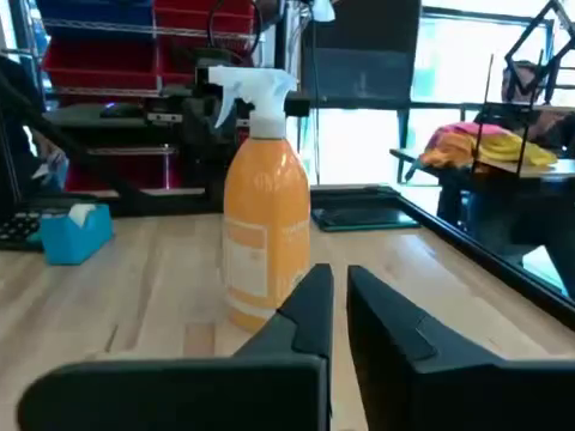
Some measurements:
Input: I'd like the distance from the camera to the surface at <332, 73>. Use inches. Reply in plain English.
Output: Seen from the camera, the surface at <332, 73> lies at a depth of 128.2 in.
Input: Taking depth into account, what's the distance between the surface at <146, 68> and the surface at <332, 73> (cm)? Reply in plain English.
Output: The surface at <332, 73> lies at a distance from the surface at <146, 68> of about 157.8 cm.
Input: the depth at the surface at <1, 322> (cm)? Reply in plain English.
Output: Measured from the camera, the surface at <1, 322> is 41.9 cm away.
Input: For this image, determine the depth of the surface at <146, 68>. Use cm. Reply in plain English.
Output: The distance between the lens and the surface at <146, 68> is 228.7 cm.
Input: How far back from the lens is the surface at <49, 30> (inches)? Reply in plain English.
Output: In this image, the depth of the surface at <49, 30> is roughly 83.1 in.
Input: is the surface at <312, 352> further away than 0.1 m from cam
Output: No.
